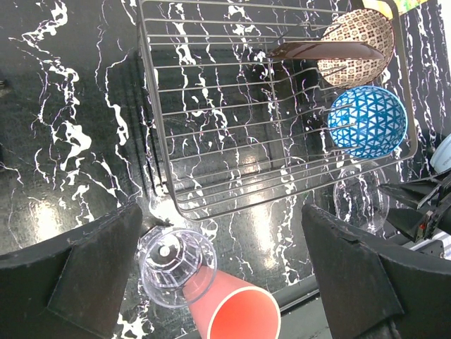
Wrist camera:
Suppose the image is mirrored so that its top and bottom trade places. Is the blue patterned bowl at <376, 112> then on the right or left side?

Right

Would you need to add to the blue patterned bowl at <376, 112>'s x-coordinate to reach the centre's x?

No

